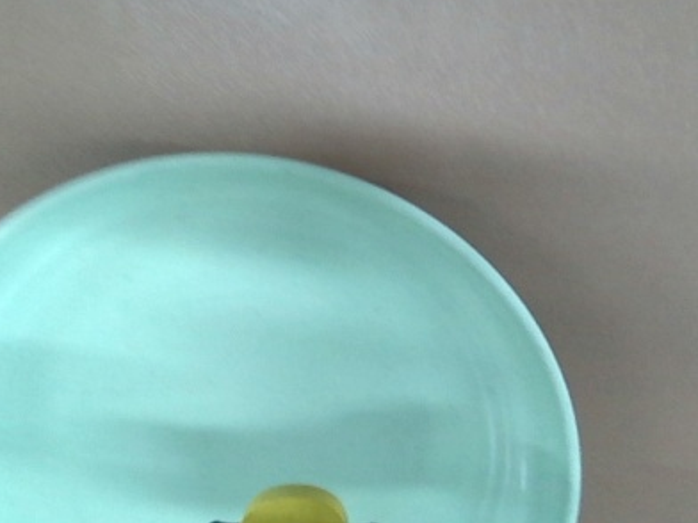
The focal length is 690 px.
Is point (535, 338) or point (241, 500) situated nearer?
point (535, 338)

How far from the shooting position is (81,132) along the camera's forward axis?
195 millimetres

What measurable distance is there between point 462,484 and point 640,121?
12.0 centimetres

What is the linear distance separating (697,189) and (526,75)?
0.060 meters

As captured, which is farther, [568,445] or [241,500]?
[241,500]

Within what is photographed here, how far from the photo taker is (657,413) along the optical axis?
215mm

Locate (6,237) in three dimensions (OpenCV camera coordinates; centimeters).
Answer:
(-8.7, -0.6, 17.4)

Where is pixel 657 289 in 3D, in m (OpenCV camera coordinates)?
(0.093, 0.008, 0.206)

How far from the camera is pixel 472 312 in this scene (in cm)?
19.4

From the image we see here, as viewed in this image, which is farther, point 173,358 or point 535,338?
point 173,358

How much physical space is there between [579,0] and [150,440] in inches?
6.99

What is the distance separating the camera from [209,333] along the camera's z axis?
204mm

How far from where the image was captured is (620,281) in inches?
8.08

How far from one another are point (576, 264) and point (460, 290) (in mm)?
39

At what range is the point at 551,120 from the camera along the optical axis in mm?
194

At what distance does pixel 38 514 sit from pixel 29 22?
14.8 cm

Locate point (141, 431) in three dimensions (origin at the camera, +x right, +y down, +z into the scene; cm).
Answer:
(-6.4, 5.3, 21.1)

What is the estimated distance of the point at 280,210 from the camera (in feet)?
0.621

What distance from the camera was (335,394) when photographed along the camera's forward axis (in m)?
0.209

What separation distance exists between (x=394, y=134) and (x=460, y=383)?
0.249 ft

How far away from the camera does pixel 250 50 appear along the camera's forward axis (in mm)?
190
